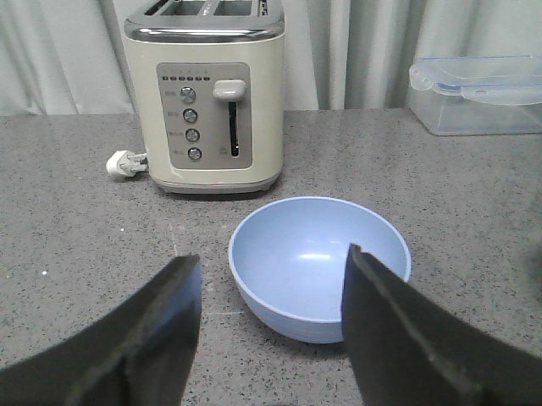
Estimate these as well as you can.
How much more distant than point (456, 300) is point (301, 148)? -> The gap is 220 mm.
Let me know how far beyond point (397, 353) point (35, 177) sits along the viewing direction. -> About 418 mm further away.
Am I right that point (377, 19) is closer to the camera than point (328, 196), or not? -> No.
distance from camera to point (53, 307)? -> Around 334 mm.
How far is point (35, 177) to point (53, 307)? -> Roughly 225 mm.
